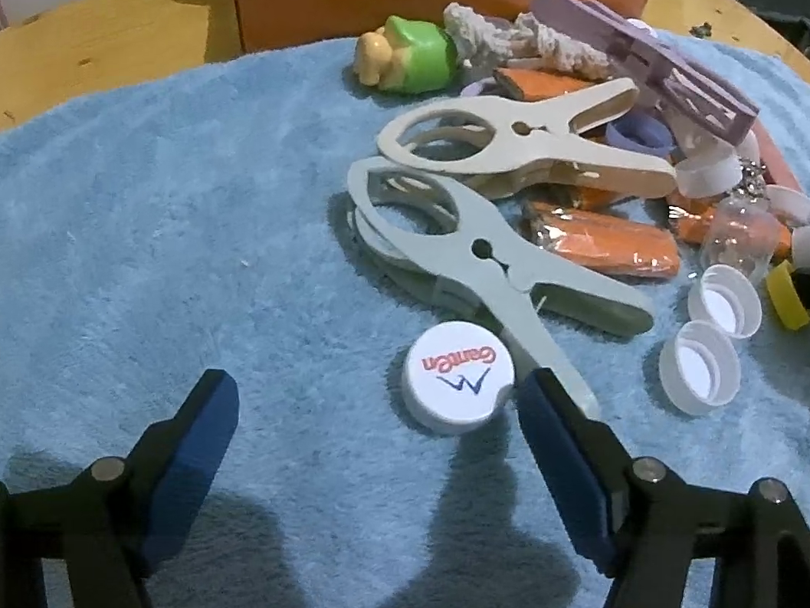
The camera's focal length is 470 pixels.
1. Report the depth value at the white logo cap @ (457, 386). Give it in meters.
Roughly 0.120 m.
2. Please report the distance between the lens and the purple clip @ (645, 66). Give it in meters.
It's 0.168 m away.
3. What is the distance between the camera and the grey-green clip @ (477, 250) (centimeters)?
Around 14.5 cm.
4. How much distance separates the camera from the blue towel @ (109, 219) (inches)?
The depth is 6.4 in.
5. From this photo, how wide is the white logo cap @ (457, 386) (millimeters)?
Just about 29 mm.
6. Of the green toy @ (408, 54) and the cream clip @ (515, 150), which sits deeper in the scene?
The green toy is further.
